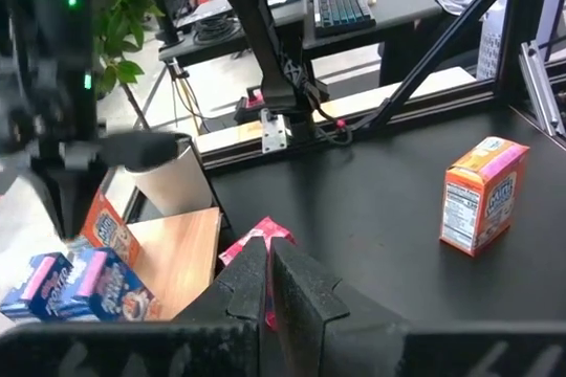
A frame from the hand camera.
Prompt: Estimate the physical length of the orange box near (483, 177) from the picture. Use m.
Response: Roughly 0.137 m.

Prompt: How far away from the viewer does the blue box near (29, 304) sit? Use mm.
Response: The depth is 349 mm.

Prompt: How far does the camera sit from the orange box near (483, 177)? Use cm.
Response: Somewhere near 33.5 cm.

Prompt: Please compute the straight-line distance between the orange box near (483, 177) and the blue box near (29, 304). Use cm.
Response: About 48.0 cm, straight-line.

